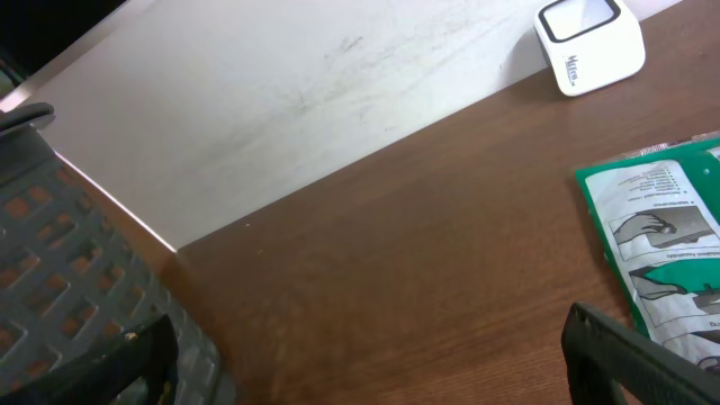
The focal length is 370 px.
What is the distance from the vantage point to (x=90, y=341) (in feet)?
0.802

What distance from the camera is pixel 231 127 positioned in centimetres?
61.3

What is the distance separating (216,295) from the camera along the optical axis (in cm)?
51.8

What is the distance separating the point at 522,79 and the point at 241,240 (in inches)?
20.72

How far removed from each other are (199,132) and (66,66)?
0.219 meters

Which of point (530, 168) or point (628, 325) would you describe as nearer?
point (628, 325)

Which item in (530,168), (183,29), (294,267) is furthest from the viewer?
(183,29)

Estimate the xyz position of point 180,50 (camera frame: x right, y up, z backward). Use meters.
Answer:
(-0.275, 0.233, -0.552)

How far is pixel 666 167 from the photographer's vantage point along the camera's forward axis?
27.5cm

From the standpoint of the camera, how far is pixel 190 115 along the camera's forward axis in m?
0.604

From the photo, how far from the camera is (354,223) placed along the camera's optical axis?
480 mm

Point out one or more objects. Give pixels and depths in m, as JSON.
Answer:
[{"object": "pale wall", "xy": [281, 91], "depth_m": 0.580}]

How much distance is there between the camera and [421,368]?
26.9cm

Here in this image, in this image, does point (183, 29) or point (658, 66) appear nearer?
point (658, 66)

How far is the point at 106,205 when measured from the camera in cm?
68.3

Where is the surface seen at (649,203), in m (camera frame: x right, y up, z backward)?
(0.205, 0.000, -0.257)

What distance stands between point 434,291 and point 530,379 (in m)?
0.108

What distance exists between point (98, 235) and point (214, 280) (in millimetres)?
292
